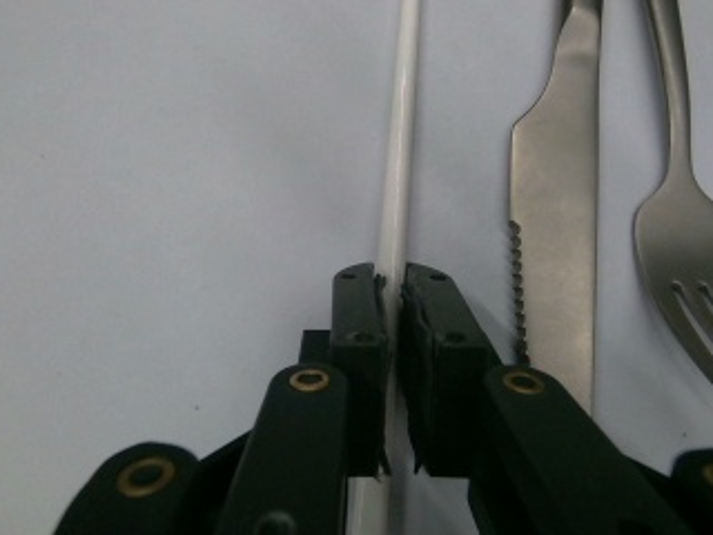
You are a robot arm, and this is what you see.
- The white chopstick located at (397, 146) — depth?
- 0.123 m
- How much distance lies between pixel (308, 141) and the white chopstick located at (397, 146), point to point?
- 0.023 m
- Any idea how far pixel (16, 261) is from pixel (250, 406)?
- 0.069 m
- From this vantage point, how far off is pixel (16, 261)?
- 0.115 m
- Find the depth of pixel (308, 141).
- 0.123 m
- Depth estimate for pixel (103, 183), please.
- 0.121 m
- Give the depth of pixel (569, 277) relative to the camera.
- 0.113 m
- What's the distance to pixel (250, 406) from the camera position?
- 0.105 m
